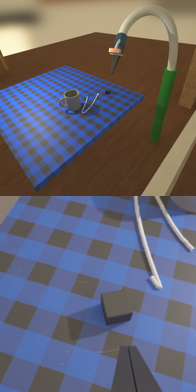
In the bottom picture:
[request] What is the depth value of the cube at [116, 306] in cm? Digits only.
[reply] 21.4
[request] How far is the spot at pixel [149, 296] from where the picture was taken in cm? Digits only.
[reply] 24.8
[request] From the cube at [116, 306], how far is the spot at pixel [10, 307] in cm? Digits only.
[reply] 12.1
[request] Guess how far the spot at pixel [181, 315] is from the lens. Use cm. Digits only.
[reply] 23.7
[request] quick check: the spot at pixel [63, 356] or the spot at pixel [109, 283] closer to cam?
[reply] spot at pixel [63, 356]
[request] So how far away from us is the spot at pixel [10, 307] in this picture in cm? Digits only.
[reply] 24.6
